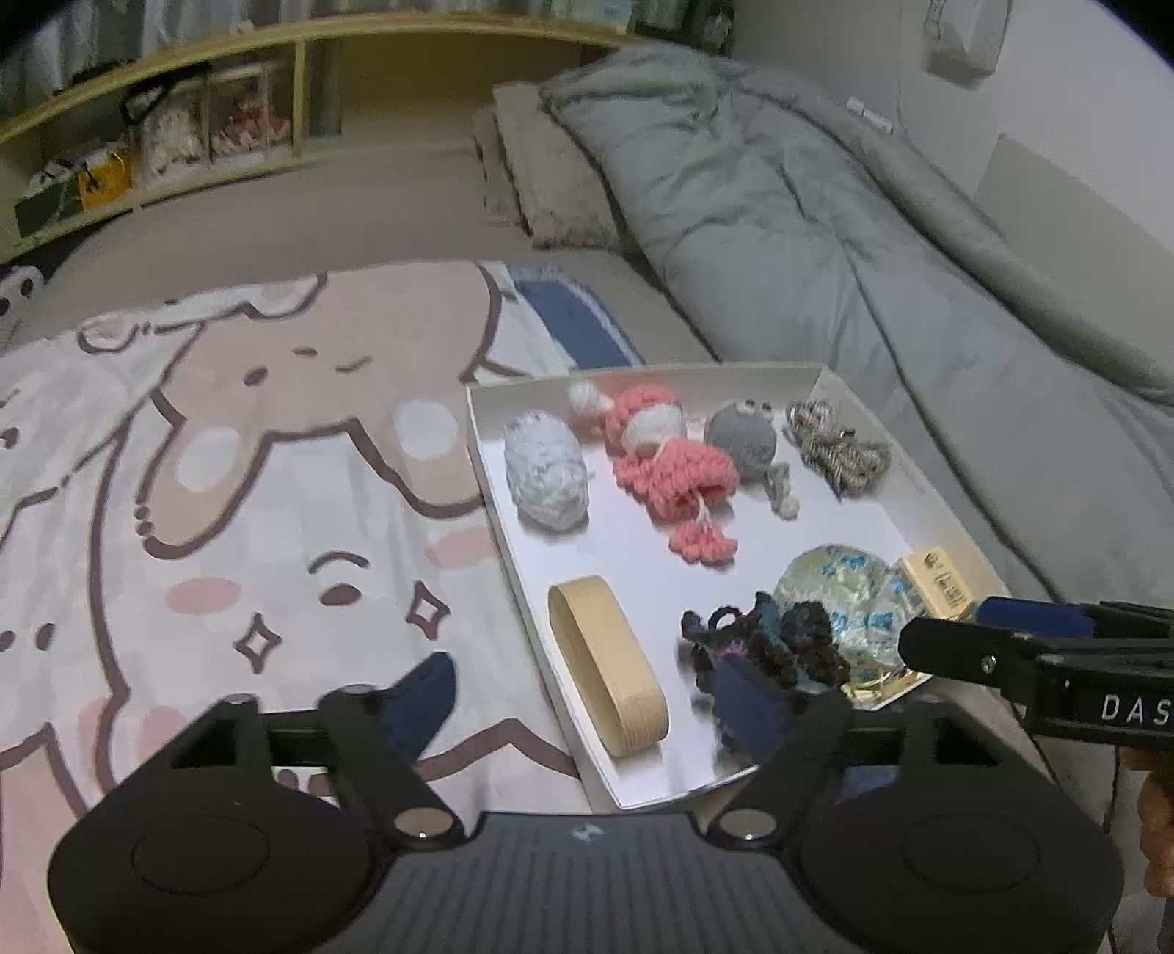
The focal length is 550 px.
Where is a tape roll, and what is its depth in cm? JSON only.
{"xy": [609, 667], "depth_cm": 23.7}
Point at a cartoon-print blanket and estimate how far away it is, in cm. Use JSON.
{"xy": [238, 488], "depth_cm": 31.2}
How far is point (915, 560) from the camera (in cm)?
33.7
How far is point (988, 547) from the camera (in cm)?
33.2
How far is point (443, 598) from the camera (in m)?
0.297
